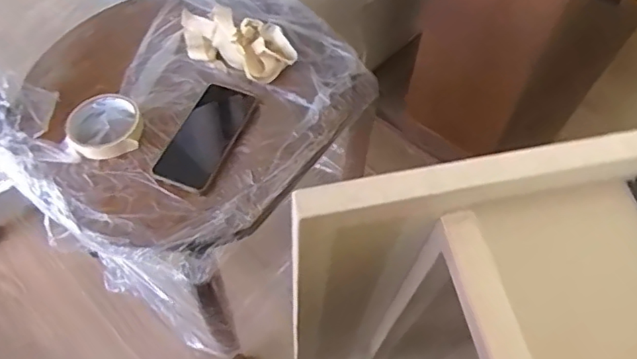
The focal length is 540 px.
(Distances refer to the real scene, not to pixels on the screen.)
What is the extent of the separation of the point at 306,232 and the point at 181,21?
530 millimetres

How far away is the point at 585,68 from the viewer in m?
1.33

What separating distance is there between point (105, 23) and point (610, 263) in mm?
754

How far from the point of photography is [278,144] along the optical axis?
27.19 inches

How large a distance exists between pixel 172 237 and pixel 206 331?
0.21 meters

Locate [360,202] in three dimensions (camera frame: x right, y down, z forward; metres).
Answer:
(0.027, 0.014, 0.344)

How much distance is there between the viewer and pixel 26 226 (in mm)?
1102

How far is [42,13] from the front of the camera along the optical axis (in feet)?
2.49

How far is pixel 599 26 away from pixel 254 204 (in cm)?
103.1

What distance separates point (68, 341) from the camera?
1033 mm

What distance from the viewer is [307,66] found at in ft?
2.51

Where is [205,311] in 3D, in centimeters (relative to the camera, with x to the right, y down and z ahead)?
(-14.7, 17.2, 69.8)

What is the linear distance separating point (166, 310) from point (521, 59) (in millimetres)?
789

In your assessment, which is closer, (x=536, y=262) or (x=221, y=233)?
(x=536, y=262)

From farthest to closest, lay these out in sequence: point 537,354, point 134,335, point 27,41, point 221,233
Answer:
1. point 134,335
2. point 27,41
3. point 221,233
4. point 537,354

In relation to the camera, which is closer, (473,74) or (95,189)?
(95,189)

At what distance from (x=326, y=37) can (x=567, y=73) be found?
81.8 centimetres

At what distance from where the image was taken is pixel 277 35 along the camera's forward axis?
0.72 m

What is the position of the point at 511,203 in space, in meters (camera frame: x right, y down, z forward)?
(0.139, 0.017, 0.389)

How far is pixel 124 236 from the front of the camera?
0.62 metres

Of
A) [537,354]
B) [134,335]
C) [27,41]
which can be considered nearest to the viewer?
[537,354]

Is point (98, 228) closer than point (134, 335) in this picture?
Yes

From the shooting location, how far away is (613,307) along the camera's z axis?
37.3 centimetres
